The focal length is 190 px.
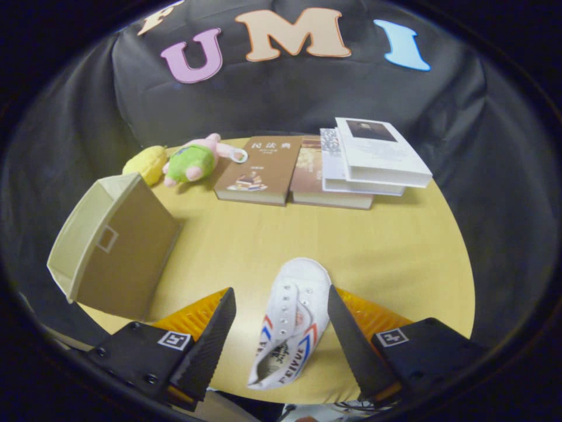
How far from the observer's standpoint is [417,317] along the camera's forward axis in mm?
199

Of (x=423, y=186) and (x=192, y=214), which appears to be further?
(x=192, y=214)

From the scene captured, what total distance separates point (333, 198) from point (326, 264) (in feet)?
0.468

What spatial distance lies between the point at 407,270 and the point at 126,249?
466 mm

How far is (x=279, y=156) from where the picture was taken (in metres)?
0.463

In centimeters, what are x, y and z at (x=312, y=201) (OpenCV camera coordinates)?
(6.3, -2.1, 37.7)

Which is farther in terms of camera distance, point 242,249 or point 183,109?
point 183,109

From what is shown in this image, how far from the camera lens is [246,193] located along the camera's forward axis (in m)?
0.394

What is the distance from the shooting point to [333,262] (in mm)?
292

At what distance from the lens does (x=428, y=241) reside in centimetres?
27.8

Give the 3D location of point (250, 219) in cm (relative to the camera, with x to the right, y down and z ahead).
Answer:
(-6.0, 1.9, 37.9)

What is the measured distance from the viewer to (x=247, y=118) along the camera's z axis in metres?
0.691

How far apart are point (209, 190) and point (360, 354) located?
47.5 cm

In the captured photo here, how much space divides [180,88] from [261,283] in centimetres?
88.5

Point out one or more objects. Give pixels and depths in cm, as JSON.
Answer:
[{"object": "square black-and-white marker tag", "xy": [174, 340], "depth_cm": 5.7}, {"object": "brown book", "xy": [258, 170], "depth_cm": 43.4}, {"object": "white shoe", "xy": [291, 322], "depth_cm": 20.0}]

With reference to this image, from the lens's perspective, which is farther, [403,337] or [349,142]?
[349,142]

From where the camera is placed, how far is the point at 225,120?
0.708 m

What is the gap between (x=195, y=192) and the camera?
465 millimetres
